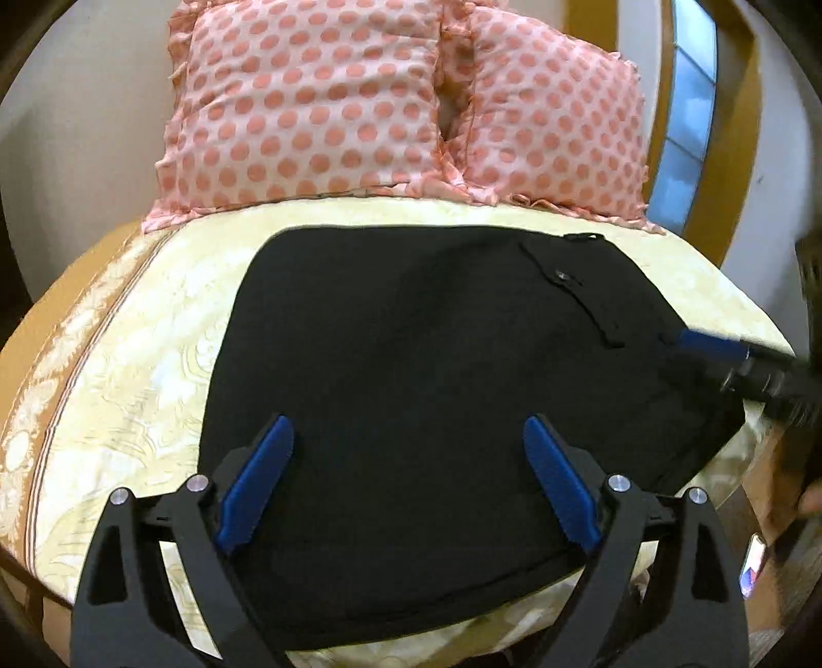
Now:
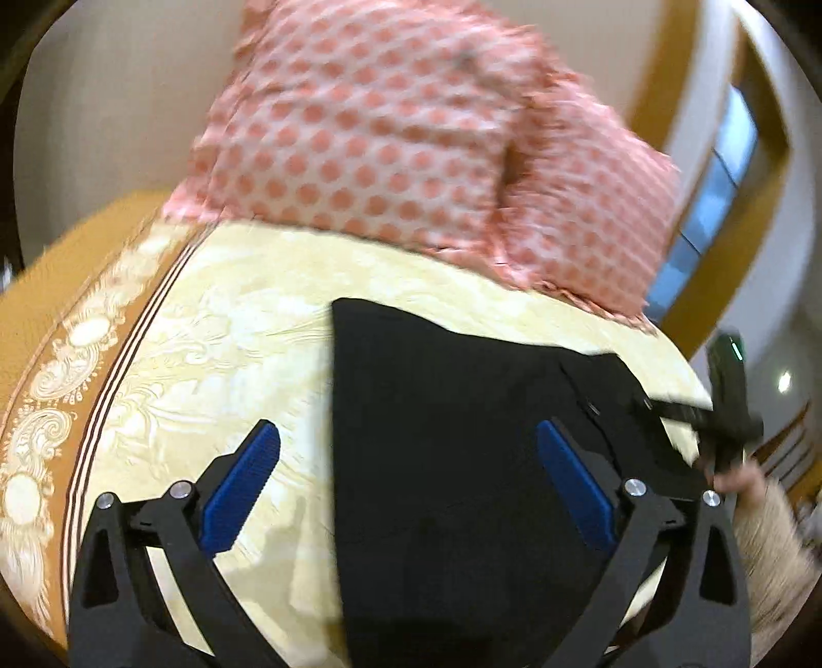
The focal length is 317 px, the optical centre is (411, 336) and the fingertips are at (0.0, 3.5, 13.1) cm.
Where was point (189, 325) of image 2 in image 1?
[153, 293]
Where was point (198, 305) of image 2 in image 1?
[161, 279]
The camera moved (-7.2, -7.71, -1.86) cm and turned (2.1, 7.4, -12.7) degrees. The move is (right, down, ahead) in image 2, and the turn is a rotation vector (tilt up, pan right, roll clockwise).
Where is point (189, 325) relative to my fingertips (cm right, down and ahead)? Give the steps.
Match in image 1: (153, 293)
Lens distortion: too large to triangulate
Depth ≈ 20.5 cm
Right of the camera ≈ -17.5 cm
Down from the camera ≈ -0.8 cm
Offset = (right, down, depth) − fingertips = (-17.5, -0.8, 20.5) − (0.0, 3.5, 13.1) = (-17.5, -4.3, 7.4) cm
Between the fingers? no
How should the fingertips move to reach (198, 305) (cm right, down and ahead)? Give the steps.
Match in image 1: (161, 279)
Lens distortion: too large to triangulate
Depth ≈ 22.2 cm
Right of the camera ≈ -18.0 cm
Down from the camera ≈ -2.5 cm
Offset = (right, down, depth) − fingertips = (-18.0, -2.5, 22.2) − (0.0, 3.5, 13.1) = (-18.0, -6.0, 9.1) cm
Between the fingers? no
